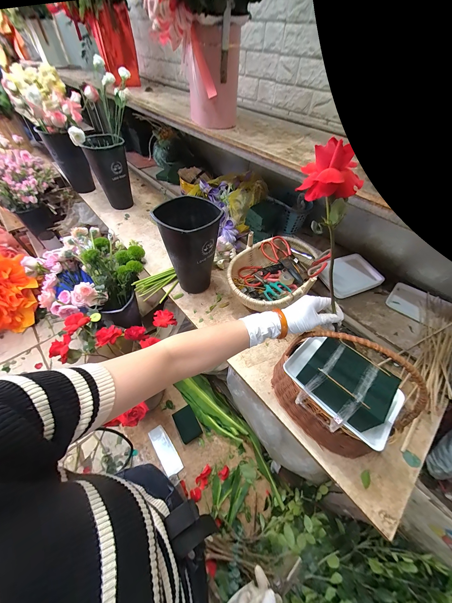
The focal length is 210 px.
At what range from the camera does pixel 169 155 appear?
133.2 centimetres

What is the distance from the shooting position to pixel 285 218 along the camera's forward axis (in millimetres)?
985

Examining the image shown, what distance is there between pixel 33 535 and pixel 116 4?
1.575m

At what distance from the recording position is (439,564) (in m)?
0.553

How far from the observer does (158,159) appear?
149.4cm

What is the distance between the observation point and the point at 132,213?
119.1 cm

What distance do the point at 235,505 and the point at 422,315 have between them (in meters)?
0.949

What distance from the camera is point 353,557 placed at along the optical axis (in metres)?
0.601

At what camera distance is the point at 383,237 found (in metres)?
0.885

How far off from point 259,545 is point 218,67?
150.5cm

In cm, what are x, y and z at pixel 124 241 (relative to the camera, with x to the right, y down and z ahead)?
(-50.0, -29.8, 104.0)

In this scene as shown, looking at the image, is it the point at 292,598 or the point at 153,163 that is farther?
the point at 153,163

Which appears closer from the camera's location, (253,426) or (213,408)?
(253,426)

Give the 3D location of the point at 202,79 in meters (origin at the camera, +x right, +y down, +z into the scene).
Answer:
(-0.077, -0.723, 0.686)

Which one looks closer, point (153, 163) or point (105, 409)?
point (105, 409)

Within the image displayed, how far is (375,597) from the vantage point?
0.577 m

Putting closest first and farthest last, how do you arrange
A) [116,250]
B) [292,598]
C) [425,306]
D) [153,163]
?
1. [292,598]
2. [425,306]
3. [116,250]
4. [153,163]

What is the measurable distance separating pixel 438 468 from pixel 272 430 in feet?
2.062

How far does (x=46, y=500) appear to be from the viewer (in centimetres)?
15.1

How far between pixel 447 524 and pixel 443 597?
21.9 centimetres

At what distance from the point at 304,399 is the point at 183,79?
6.349 ft

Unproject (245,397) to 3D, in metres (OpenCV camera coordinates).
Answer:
(0.069, 0.329, 0.724)

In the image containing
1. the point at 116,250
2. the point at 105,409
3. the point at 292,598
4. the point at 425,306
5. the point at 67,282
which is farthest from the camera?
the point at 67,282
